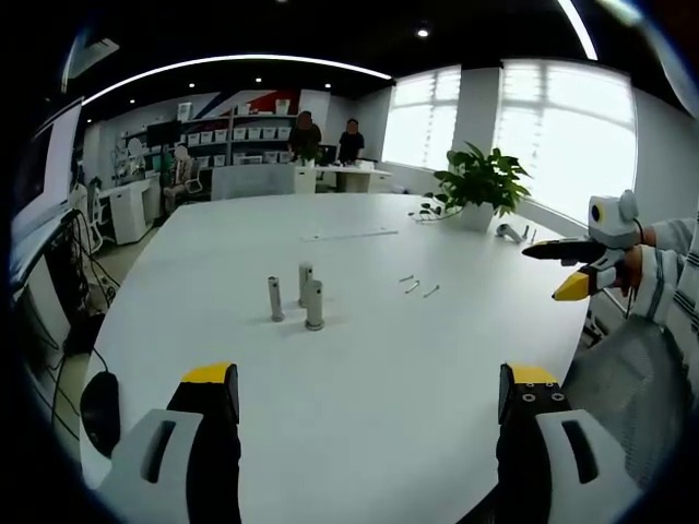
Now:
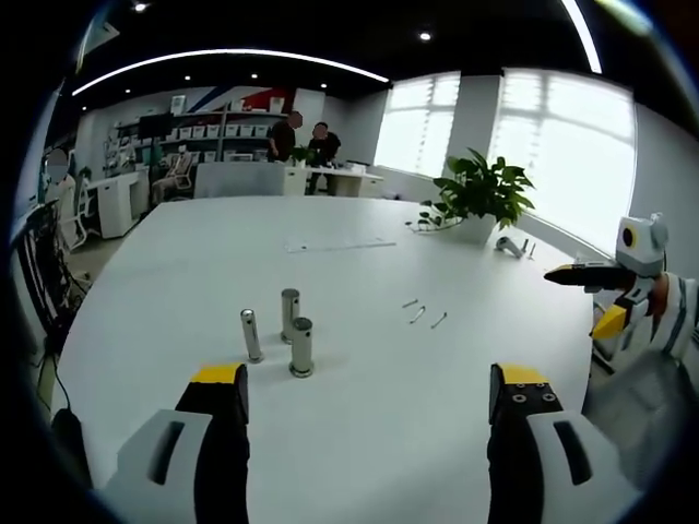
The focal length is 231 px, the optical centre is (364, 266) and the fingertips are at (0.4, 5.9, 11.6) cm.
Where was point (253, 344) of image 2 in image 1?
[277, 306]
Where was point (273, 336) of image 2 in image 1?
[291, 303]
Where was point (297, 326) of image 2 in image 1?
[311, 285]
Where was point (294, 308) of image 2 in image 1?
[308, 277]
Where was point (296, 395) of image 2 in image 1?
[309, 345]
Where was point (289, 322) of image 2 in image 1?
[305, 287]
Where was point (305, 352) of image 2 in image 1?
[317, 308]
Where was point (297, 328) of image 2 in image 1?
[311, 286]
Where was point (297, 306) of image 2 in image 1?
[311, 274]
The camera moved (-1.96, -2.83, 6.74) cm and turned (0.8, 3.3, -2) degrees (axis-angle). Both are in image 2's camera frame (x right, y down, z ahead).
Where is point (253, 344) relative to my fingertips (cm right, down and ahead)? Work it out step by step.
In image 1: (277, 306)
Lens distortion: too large to triangulate
Estimated depth ≈ 20.1 cm
Right of the camera ≈ -11.0 cm
Down from the camera ≈ 7.7 cm
From the fingertips = (right, down, depth) − fingertips = (-11.0, 7.7, 20.1) − (0.4, 5.9, 11.6) = (-11.4, 1.8, 8.5) cm
Would closing now pinch that exact spot? no
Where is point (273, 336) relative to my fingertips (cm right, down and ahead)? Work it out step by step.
In image 1: (291, 303)
Lens distortion: too large to triangulate
Estimated depth ≈ 25.0 cm
Right of the camera ≈ -10.8 cm
Down from the camera ≈ 8.3 cm
From the fingertips = (right, down, depth) − fingertips = (-10.8, 8.3, 25.0) − (0.4, 5.9, 11.6) = (-11.2, 2.4, 13.4) cm
Would closing now pinch that exact spot? no
